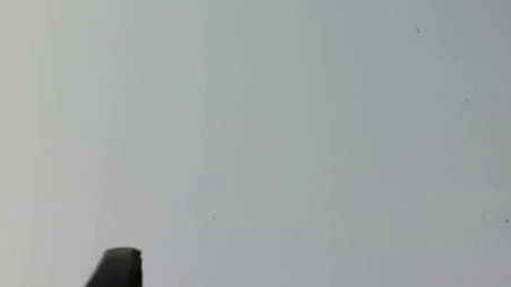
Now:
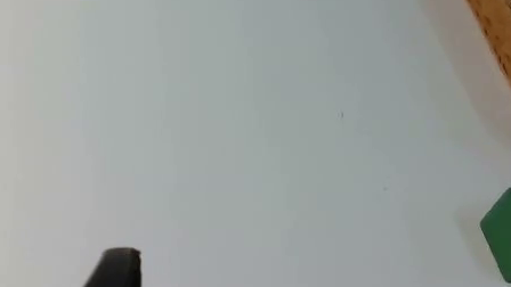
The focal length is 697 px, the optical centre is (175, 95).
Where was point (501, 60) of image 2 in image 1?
out of view
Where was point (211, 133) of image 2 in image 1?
[278, 51]
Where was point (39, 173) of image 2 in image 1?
[103, 91]
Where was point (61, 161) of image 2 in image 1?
[125, 79]
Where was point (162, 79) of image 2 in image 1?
[225, 2]
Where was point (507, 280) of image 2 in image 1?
out of view
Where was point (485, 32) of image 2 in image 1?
out of view
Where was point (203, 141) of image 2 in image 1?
[270, 59]
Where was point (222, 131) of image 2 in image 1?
[290, 49]
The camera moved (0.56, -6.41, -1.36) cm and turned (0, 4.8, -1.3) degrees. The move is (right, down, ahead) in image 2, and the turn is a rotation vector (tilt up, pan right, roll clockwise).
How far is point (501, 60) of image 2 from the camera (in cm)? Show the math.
Match in image 1: out of view, so can't triangulate
Estimated depth ≈ 64.2 cm
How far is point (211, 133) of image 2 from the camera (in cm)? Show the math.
Match in image 1: (278, 51)
Lens distortion: small
With the camera's turn undone = (278, 51) rotated by (0, -4.8, 1.3) degrees = (220, 53)
Shift in y = 53 - 133 = -80 px
Pixels from centre = 53 - 95 = -42 px
Depth = (focal length × move down - pixels from centre × move ahead) / shift = (697 × (-6.41) - (-42) × (-1.36)) / (-80) = (-4467.77 - 57.12) / (-80) = -4524.89 / (-80) = 56.6 cm
